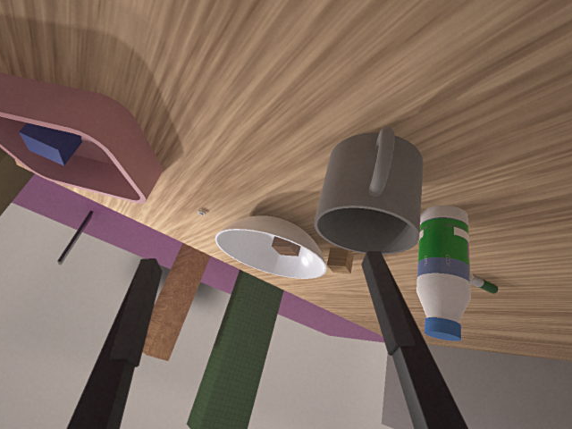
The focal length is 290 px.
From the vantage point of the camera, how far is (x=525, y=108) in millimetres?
209

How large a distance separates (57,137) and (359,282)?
0.565 metres

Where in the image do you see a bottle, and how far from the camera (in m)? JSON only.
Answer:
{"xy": [443, 270], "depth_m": 0.289}

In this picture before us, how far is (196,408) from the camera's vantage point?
2.321m

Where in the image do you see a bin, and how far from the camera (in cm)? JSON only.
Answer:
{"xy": [72, 117], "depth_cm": 28.5}

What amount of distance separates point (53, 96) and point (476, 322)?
0.819 m

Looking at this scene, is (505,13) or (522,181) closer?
(505,13)

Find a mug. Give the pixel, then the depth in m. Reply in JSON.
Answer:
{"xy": [357, 193], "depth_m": 0.231}

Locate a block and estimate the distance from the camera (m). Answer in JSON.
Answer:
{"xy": [285, 247], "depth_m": 0.444}

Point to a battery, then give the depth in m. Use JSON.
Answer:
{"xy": [483, 284], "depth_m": 0.444}

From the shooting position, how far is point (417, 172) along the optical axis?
25.3cm

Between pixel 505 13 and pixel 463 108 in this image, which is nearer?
pixel 505 13

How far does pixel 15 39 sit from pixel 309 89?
0.287 metres

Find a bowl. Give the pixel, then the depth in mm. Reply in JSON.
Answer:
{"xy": [262, 250], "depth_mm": 538}

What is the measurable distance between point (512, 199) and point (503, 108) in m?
0.117

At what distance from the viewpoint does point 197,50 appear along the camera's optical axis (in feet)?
0.754

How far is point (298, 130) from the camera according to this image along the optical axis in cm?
27.9

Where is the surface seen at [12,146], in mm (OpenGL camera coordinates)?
(-363, 91, -368)

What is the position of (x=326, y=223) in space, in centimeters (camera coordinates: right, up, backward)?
(4.0, -0.9, -29.3)

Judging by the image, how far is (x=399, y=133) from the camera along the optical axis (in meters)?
0.254

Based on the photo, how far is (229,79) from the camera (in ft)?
0.812

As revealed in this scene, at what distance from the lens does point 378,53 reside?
7.85 inches
